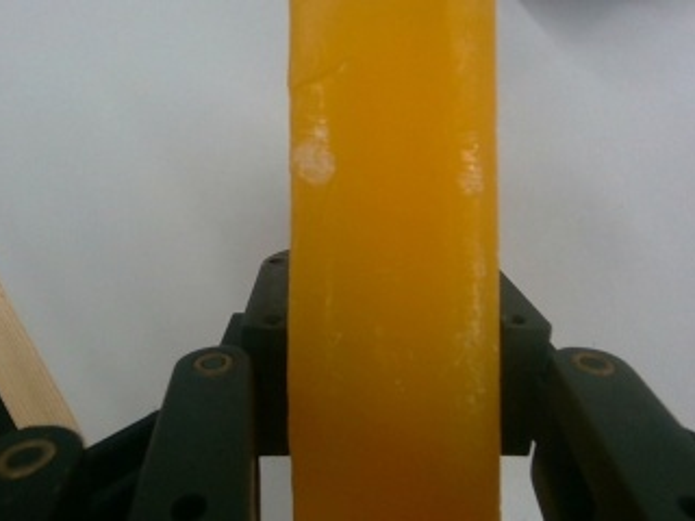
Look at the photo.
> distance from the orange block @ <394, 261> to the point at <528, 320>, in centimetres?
2.9
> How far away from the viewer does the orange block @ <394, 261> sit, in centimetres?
6.9
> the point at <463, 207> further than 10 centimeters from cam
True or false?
false
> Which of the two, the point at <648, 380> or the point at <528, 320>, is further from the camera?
point at <648, 380>
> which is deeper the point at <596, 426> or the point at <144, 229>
point at <144, 229>
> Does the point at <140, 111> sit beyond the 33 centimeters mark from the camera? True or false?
false
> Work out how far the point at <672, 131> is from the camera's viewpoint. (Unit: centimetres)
20.0
